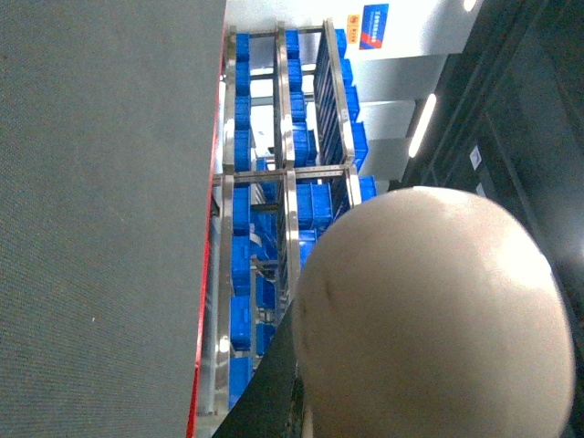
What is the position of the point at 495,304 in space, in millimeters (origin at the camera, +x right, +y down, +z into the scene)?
(35, 15, 65)

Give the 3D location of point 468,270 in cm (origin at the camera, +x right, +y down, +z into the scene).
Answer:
(3.1, 0.9, 6.7)

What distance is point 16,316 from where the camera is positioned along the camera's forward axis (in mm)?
237

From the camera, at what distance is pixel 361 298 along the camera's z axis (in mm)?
70

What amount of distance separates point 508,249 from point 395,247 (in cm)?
2.2

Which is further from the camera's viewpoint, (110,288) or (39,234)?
(110,288)

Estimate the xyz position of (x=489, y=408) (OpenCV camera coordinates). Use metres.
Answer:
(0.033, 0.032, 0.062)

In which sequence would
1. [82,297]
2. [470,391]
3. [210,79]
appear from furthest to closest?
[210,79] > [82,297] > [470,391]

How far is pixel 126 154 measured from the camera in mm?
401

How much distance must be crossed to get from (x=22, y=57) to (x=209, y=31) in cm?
68.3

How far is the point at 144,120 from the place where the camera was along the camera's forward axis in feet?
1.511

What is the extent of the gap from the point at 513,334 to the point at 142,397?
44.3 cm

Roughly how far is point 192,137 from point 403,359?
67.5 cm

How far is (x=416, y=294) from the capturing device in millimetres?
67

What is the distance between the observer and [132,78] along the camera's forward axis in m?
0.432

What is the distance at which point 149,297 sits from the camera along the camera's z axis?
0.429 metres

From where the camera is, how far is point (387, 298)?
6.8 cm

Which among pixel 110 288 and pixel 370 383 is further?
pixel 110 288

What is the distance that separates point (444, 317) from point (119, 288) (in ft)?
1.214

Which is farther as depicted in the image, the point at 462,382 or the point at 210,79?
the point at 210,79

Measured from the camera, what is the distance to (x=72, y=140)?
1.004 feet

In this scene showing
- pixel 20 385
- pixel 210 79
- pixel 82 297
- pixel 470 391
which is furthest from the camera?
pixel 210 79
